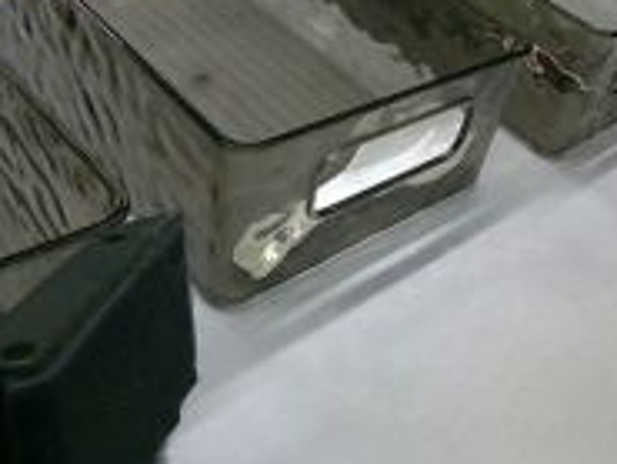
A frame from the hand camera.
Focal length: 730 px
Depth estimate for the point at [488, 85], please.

About 28.4 centimeters.

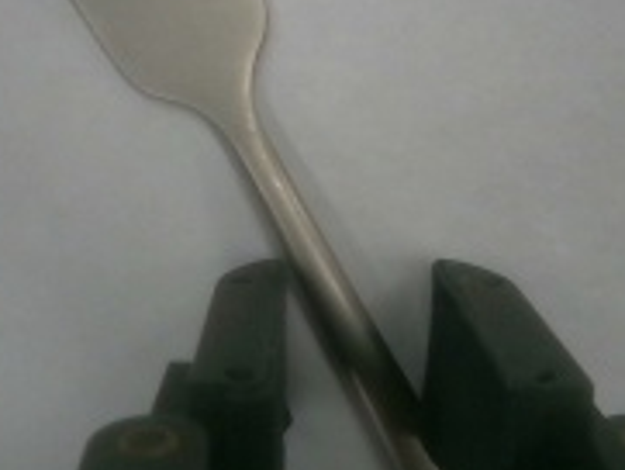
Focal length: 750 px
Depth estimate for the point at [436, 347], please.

About 9.4 centimeters.

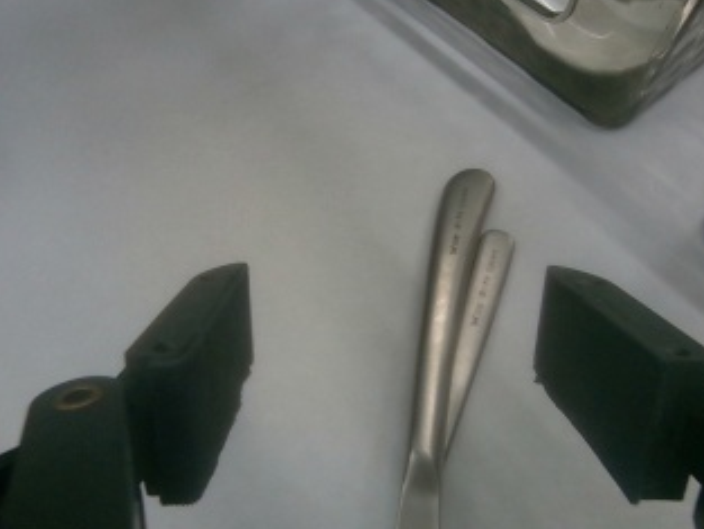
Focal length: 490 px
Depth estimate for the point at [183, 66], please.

About 23.0 centimeters.

